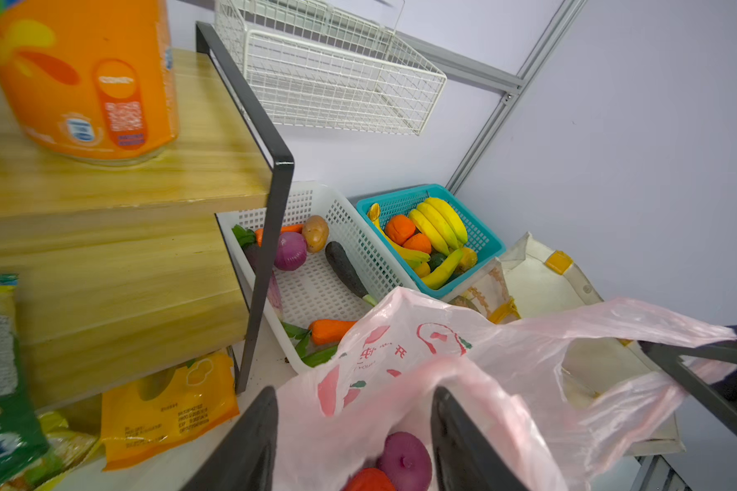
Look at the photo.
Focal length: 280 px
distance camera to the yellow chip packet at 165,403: 315 mm
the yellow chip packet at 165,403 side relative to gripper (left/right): left
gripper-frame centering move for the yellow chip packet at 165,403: left by 214 mm, then down by 204 mm
